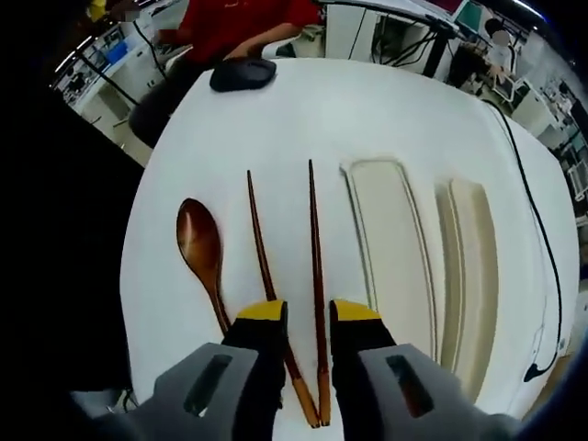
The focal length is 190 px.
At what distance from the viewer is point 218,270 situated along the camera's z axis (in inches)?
5.23

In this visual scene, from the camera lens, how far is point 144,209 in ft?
0.521

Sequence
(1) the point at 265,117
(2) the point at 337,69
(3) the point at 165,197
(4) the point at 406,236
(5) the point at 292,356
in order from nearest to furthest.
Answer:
(5) the point at 292,356, (4) the point at 406,236, (3) the point at 165,197, (1) the point at 265,117, (2) the point at 337,69

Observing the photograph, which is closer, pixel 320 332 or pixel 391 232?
pixel 320 332

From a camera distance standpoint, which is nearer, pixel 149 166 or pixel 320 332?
pixel 320 332

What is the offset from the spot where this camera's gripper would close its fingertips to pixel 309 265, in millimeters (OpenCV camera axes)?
(-7, -19, 10)

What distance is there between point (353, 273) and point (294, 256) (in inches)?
1.76

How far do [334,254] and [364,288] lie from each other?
1.31 inches

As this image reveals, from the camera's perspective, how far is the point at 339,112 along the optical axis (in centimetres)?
18.8

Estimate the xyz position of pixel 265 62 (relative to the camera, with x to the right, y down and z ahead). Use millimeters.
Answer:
(-52, -207, 199)

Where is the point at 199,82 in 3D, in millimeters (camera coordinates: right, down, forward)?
(-174, -223, 235)

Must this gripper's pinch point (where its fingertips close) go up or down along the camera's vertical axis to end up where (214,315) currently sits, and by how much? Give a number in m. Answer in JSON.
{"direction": "down", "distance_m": 0.023}

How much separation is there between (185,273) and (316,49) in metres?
2.461

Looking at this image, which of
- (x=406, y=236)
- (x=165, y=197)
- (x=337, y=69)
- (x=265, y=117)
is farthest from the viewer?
(x=337, y=69)

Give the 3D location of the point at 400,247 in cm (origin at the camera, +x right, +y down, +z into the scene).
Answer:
(7.5, 2.5, 13.7)

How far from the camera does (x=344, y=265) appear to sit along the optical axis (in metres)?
0.136

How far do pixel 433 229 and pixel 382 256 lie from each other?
5.6cm

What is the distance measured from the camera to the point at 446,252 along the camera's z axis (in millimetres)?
133

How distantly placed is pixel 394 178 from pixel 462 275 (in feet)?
0.342

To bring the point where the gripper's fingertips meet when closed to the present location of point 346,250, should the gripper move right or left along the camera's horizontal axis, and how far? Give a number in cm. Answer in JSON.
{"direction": "right", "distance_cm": 2.0}

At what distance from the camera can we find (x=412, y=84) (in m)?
0.214

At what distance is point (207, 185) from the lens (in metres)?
0.163

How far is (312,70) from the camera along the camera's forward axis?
8.73 inches

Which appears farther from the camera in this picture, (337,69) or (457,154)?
(337,69)

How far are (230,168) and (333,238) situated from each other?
0.112 m

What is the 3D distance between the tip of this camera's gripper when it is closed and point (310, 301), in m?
0.009

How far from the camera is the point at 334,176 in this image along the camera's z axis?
6.32 inches
